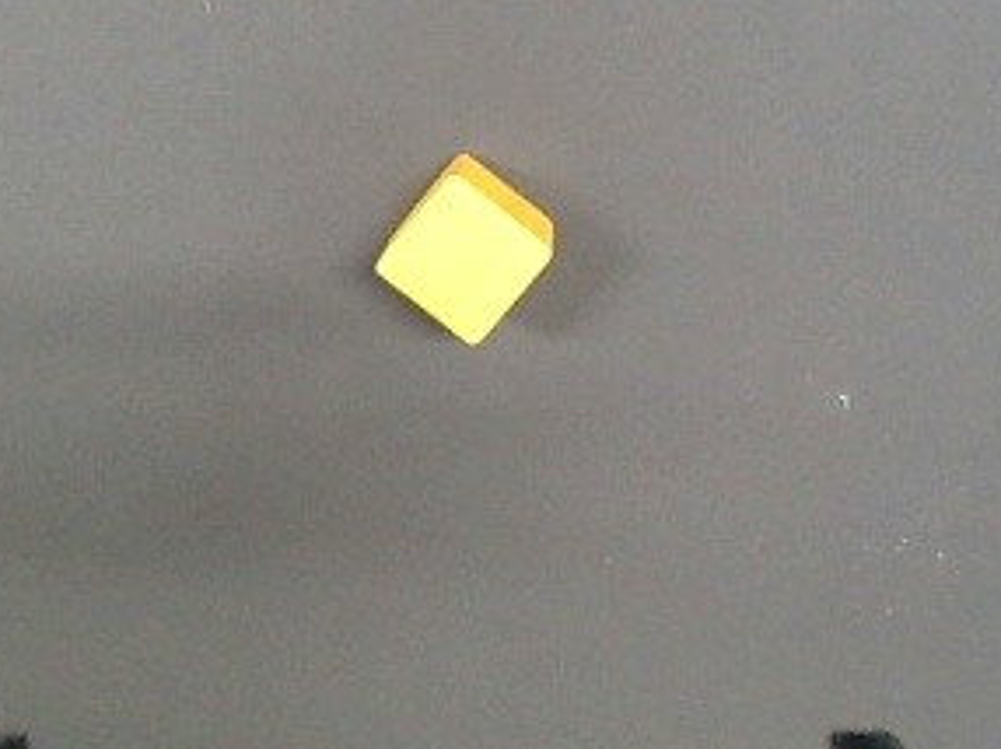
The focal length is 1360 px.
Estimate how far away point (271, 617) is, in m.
0.620
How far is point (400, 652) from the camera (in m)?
0.622
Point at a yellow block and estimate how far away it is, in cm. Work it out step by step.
Position in the image: (470, 246)
Opposite edges: (423, 306), (513, 194)
Span in pixels = sqrt((513 - 423)^2 + (306 - 194)^2) = 144 px
Physical span: about 5.5 cm
Distance from the camera = focal length * physical span / span in pixels = 1360 * 5.5 / 144 = 51.9 cm
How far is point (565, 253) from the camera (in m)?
0.569
